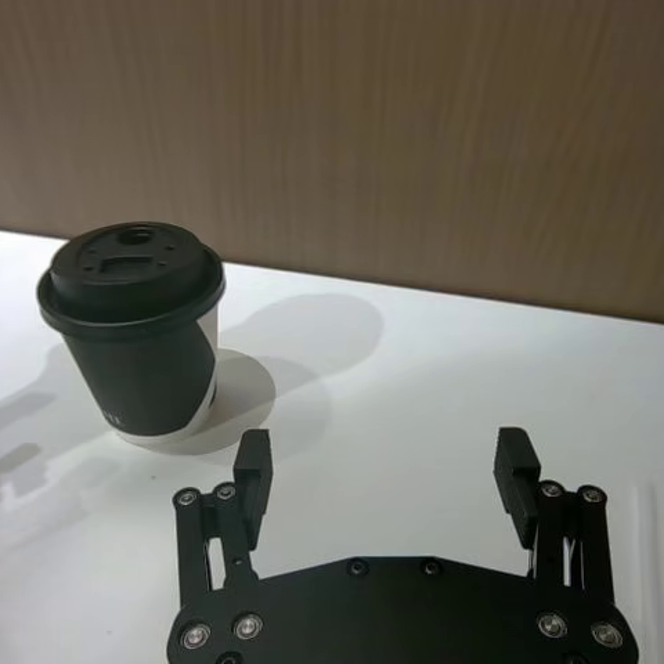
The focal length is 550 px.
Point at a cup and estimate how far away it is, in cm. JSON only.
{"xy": [130, 293], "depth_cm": 25.1}
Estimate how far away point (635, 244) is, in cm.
38.3
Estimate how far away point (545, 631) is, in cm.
10.2
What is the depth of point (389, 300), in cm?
44.4
